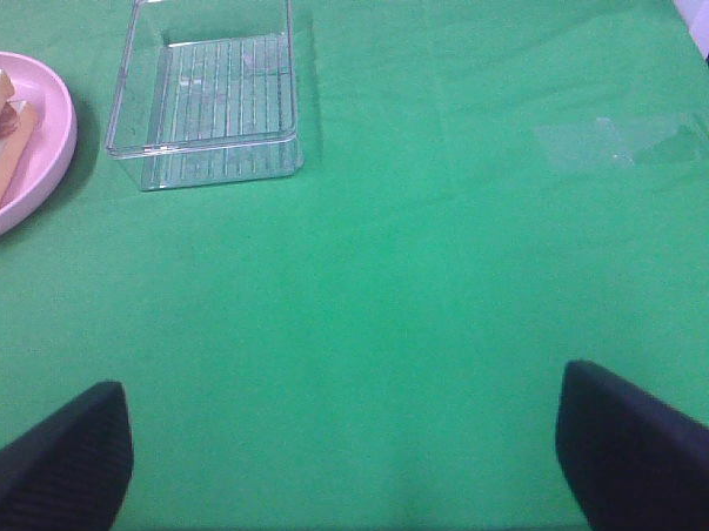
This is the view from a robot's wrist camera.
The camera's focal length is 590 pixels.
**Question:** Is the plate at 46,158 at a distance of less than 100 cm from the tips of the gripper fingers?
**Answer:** Yes

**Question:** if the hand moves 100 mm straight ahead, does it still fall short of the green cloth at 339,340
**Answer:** Yes

